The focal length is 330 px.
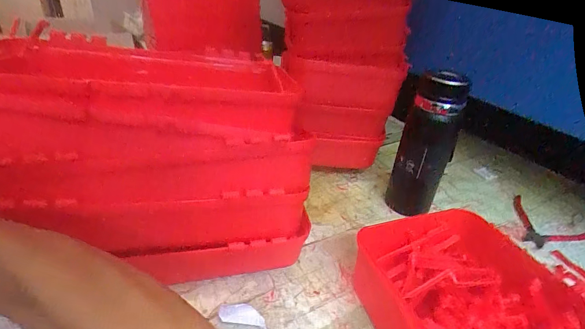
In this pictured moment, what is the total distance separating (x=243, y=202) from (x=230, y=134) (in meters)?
0.078

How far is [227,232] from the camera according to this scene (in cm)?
37.4

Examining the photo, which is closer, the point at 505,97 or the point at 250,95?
the point at 250,95

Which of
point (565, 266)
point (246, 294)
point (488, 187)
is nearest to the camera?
point (246, 294)

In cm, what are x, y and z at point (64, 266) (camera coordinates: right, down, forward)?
(-15.8, 7.1, 22.6)

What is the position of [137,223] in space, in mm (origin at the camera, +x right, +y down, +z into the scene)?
(-161, 62, 339)

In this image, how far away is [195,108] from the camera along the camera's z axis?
323 mm

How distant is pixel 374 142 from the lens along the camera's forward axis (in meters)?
0.607

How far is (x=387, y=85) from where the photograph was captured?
0.541 m

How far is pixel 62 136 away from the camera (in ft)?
0.996

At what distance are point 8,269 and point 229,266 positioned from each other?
23.2cm

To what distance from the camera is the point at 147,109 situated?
31.4 cm

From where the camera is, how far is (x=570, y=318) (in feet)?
1.068

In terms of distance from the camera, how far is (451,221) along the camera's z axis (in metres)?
0.452

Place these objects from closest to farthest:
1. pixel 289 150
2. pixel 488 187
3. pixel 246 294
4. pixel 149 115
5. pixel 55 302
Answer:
pixel 55 302 → pixel 149 115 → pixel 289 150 → pixel 246 294 → pixel 488 187

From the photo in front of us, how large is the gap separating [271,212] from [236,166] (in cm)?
6.8

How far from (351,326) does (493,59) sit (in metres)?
0.585

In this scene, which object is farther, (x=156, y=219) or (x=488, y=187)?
(x=488, y=187)

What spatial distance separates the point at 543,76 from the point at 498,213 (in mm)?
330

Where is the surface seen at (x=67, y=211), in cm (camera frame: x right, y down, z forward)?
(-21.3, 4.5, 31.0)

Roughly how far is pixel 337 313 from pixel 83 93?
0.364 m

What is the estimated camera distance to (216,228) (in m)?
0.369

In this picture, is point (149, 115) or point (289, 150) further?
point (289, 150)
